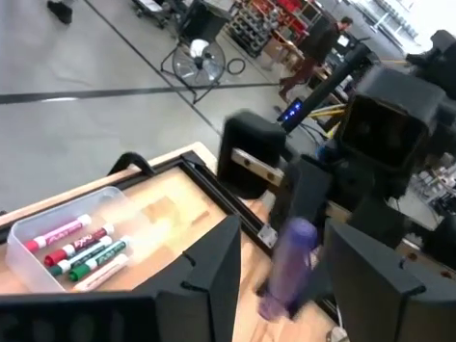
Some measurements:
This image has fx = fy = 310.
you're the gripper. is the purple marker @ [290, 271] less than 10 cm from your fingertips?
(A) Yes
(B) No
A
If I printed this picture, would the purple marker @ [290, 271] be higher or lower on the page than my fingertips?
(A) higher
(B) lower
B
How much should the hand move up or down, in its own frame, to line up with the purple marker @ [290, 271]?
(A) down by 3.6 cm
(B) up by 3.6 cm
A
